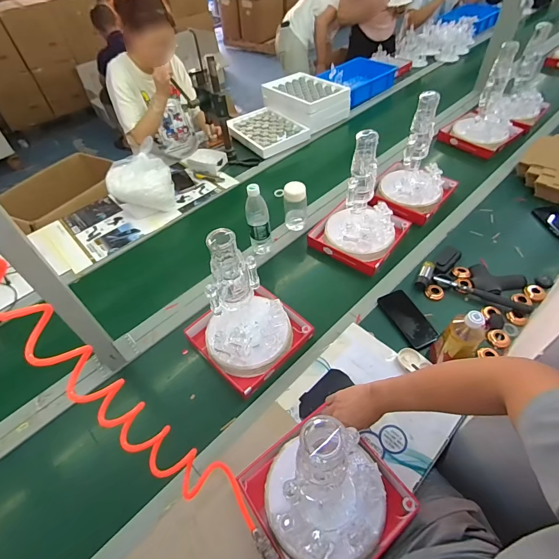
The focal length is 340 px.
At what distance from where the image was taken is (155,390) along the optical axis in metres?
0.792

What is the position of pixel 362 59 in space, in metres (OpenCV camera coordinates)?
(0.394, -1.043, 1.622)

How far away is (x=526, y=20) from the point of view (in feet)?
6.115

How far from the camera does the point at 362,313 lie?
866 mm

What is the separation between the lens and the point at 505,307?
0.840m

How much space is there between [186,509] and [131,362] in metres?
0.356

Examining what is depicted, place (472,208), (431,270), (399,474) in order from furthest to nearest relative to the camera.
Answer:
1. (472,208)
2. (431,270)
3. (399,474)

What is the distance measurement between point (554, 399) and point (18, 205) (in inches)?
66.57

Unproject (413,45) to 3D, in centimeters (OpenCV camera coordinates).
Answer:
(65.3, -114.2, 166.8)

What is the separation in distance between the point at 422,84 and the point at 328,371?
1742mm

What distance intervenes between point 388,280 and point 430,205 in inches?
13.53

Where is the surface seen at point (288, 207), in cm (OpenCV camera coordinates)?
(2.8, -21.5, 101.6)

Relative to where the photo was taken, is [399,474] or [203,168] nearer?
[399,474]

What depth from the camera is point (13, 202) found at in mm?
1327

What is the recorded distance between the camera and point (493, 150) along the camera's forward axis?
116.9 centimetres

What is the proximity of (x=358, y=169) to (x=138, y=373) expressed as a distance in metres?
0.725

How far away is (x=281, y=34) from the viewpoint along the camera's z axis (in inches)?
70.24

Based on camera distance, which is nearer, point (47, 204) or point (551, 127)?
point (551, 127)

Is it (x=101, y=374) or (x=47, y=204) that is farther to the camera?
(x=47, y=204)

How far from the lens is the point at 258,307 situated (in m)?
0.814

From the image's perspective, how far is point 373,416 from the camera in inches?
22.67

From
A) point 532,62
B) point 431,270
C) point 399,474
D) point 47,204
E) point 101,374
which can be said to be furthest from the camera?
point 47,204

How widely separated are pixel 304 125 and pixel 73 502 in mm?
1339
